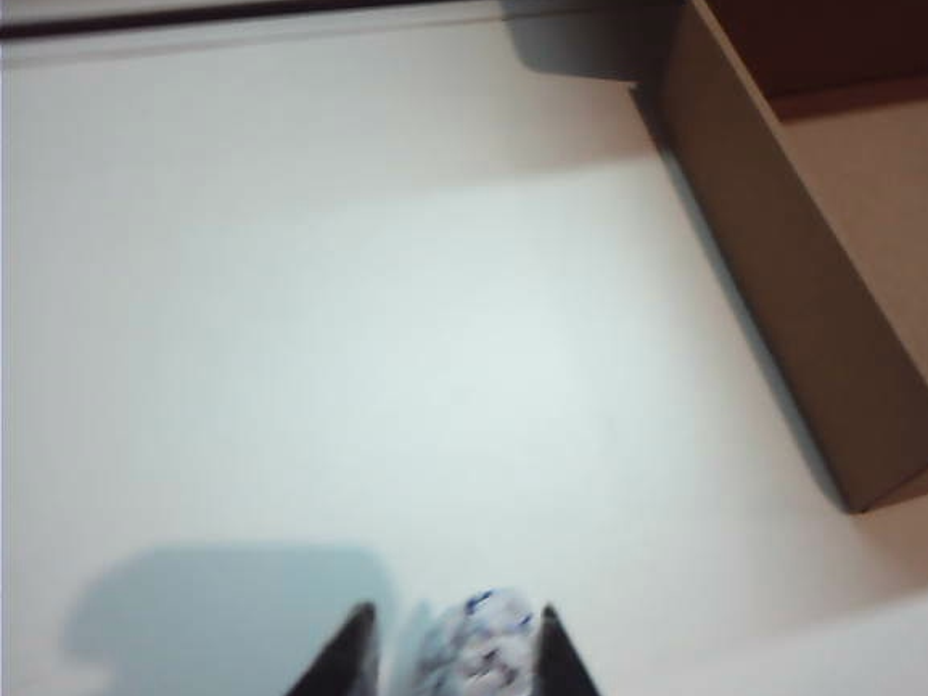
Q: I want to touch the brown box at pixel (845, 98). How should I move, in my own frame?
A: right by 154 millimeters, up by 13 millimeters, forward by 291 millimeters
